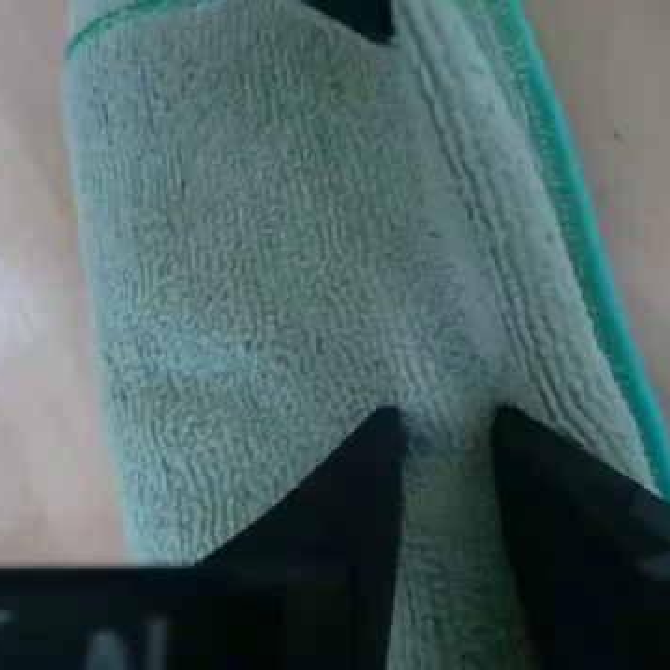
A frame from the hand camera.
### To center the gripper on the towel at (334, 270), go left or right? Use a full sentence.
Horizontally, the towel at (334, 270) is offset from the gripper to the left.

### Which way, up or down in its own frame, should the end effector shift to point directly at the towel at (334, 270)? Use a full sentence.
For pointing at the towel at (334, 270), the required vertical shift in the gripper's frame is up.

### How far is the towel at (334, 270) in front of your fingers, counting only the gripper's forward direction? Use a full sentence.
The approach-axis offset between the TCP and the towel at (334, 270) is 3.6 cm.

